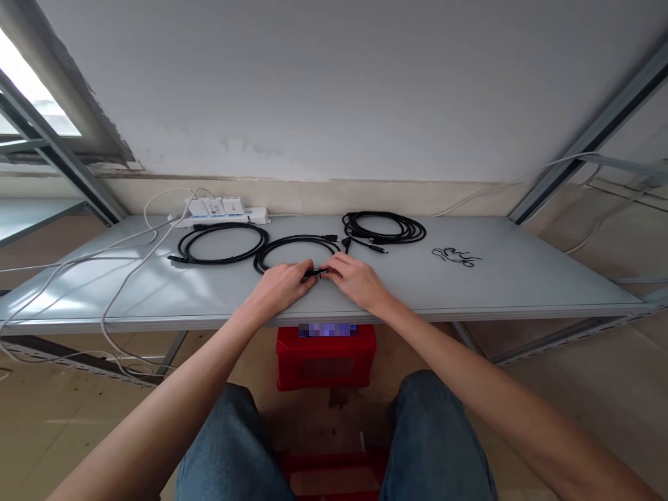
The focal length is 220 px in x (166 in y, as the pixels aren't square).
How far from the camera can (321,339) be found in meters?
0.609

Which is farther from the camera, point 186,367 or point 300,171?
point 300,171

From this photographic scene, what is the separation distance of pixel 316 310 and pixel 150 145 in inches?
23.32

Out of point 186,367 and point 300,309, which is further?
point 300,309

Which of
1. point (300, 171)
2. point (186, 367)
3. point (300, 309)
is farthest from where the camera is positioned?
point (300, 171)

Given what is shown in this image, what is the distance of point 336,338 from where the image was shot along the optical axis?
24.27 inches

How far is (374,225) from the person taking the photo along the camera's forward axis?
1.904 ft

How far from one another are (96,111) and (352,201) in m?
0.569

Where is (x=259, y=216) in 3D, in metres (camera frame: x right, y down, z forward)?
(-0.190, -0.116, 0.557)

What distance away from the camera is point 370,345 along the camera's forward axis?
2.100 ft

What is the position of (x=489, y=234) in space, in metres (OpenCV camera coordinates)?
(0.407, -0.057, 0.590)

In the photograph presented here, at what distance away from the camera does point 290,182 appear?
1.848 ft

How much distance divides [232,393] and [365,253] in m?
0.477

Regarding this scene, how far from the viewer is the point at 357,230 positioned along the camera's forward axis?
528 millimetres

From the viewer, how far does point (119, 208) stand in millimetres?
553

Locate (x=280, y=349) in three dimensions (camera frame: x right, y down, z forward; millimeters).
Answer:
(-148, 358, 603)

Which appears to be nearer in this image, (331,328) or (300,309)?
(300,309)

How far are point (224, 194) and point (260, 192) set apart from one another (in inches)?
3.60

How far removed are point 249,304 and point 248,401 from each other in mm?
364

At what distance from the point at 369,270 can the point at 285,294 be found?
0.445 ft

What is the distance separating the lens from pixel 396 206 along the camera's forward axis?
60.9 cm

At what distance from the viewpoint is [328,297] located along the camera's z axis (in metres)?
0.356

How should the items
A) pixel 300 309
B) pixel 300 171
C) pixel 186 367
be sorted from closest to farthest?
pixel 186 367
pixel 300 309
pixel 300 171
